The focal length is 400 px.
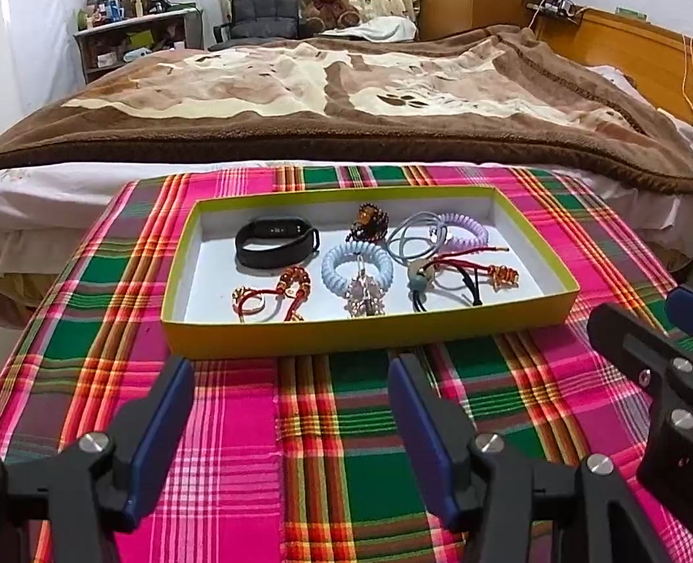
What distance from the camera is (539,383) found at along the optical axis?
233 mm

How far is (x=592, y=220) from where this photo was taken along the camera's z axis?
38.9 centimetres

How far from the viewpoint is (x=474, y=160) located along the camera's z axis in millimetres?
588

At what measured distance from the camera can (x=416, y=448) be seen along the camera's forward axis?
87mm

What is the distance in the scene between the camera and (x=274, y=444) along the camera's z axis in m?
0.197

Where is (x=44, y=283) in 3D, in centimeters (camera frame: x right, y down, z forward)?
(-50.9, 1.0, 54.3)

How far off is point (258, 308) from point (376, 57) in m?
1.506

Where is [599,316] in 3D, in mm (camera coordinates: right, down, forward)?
(92, 14, 124)

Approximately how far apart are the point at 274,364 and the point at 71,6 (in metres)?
2.614

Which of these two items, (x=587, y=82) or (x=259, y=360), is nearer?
(x=259, y=360)

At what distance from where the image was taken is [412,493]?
0.180 meters

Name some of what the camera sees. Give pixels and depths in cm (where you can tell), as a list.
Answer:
- light blue coil bracelet (355, 266)
- purple coil bracelet (465, 223)
- brown blanket (361, 104)
- plaid tablecloth (230, 465): 18.4 cm
- red knotted bracelet (276, 297)
- yellow-rimmed tray (361, 333): 23.7 cm

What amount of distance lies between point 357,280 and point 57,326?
0.226 metres

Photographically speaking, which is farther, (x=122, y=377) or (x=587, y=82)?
(x=587, y=82)

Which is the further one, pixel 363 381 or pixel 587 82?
pixel 587 82

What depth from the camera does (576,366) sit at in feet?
0.791

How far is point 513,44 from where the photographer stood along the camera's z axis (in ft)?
4.736

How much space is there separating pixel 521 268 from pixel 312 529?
25.9 cm
